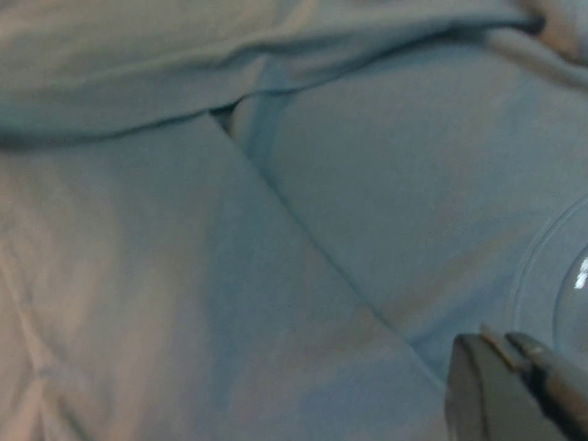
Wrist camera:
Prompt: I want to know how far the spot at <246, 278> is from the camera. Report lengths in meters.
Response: 0.344 meters, roughly.

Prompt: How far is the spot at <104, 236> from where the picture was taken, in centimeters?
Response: Depth: 36.3 centimeters.

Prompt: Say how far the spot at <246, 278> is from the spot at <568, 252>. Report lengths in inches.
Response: About 7.5 inches apart.

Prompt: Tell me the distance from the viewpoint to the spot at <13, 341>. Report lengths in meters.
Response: Somewhere near 0.352 meters.

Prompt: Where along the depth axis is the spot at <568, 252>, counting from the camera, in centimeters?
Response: Maybe 32.3 centimeters.

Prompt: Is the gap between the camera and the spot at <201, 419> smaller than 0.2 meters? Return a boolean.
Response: false

